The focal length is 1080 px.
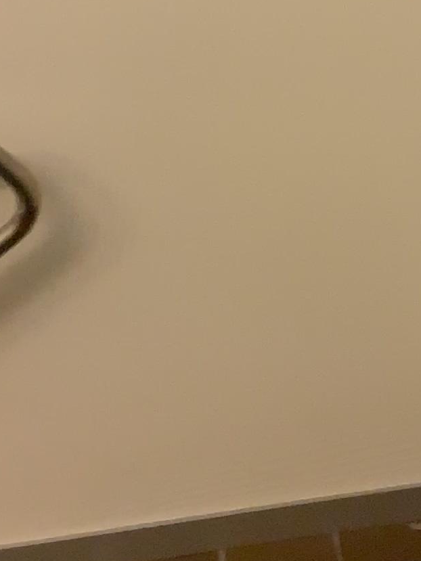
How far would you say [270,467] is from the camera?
196 cm

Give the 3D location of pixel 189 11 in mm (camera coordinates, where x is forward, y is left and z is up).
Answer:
(1471, 31, 370)

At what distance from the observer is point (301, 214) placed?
167 centimetres

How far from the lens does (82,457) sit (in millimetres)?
1921

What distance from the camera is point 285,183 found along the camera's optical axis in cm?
163

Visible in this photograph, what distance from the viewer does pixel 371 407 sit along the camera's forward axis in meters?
1.89

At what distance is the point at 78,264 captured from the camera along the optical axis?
1703 mm

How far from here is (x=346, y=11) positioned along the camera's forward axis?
58.2 inches

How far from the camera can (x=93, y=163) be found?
1602 mm

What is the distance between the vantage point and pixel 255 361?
5.98 feet
